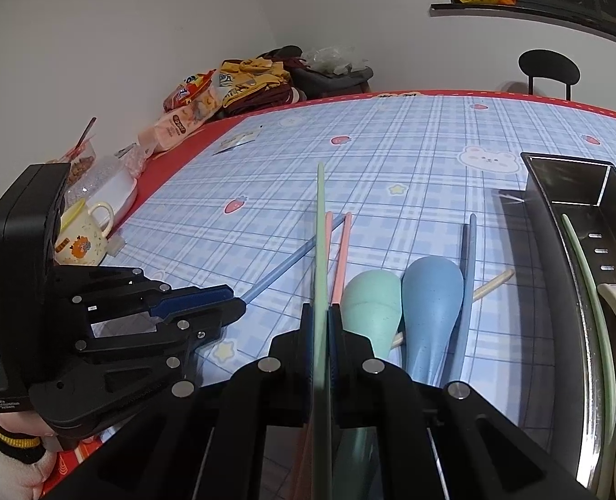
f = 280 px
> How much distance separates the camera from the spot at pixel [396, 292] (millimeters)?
146
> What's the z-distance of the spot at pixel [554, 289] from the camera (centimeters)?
10.9
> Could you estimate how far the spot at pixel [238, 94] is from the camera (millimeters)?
745
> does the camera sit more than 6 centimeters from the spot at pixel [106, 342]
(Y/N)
Y.
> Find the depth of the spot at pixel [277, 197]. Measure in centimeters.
28.3
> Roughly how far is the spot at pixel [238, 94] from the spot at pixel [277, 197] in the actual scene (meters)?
0.652
